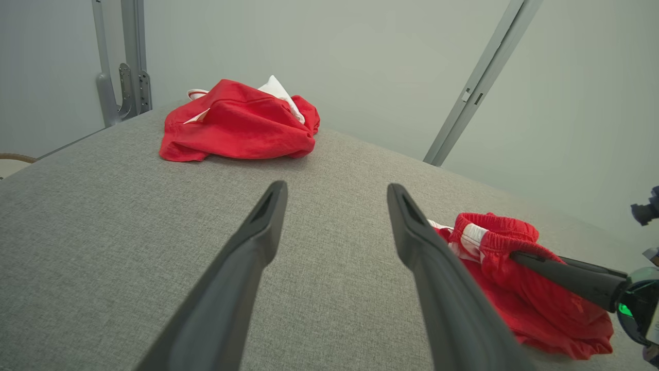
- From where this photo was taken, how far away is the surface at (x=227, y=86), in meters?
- About 0.316 meters.
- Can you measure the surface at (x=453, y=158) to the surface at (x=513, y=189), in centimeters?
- About 22.5 centimeters.
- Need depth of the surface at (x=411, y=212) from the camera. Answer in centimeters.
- About 9.4 centimeters.
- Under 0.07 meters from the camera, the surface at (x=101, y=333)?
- No.
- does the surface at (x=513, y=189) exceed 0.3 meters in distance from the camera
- Yes.
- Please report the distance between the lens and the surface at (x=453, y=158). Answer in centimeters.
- About 77.3 centimeters.
